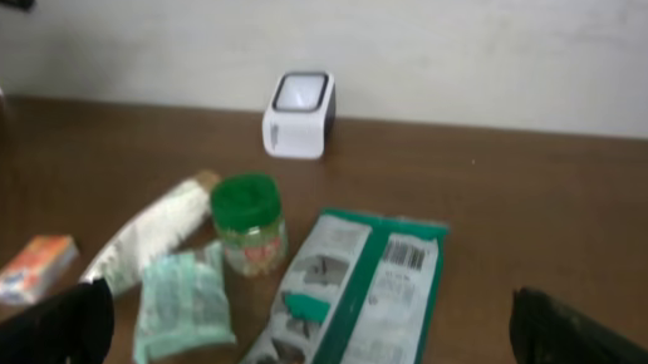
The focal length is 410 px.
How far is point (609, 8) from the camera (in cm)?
47.7
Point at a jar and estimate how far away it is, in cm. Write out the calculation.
Position in the image: (245, 197)
Edge pixels: (240, 176), (259, 274)
Apparent span = √((259 − 240)² + (274 − 176)²) = 100 px
Physical span ≈ 9.6 cm
Distance = focal length × physical span ÷ apparent span = 410 × 9.6 ÷ 100 = 39.4 cm
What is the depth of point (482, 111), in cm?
59.8
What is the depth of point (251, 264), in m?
0.391
